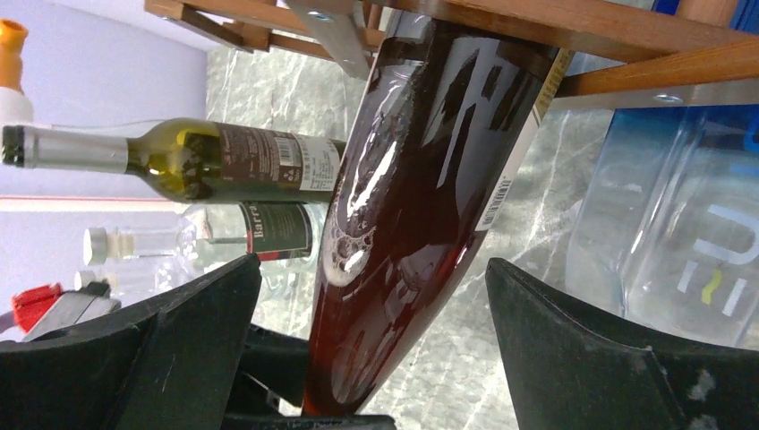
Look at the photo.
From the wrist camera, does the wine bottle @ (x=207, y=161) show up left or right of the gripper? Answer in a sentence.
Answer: I'm going with left.
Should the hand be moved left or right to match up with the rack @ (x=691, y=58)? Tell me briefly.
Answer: Should be right.
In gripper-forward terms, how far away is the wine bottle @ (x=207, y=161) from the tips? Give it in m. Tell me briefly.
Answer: About 0.156 metres along the axis.
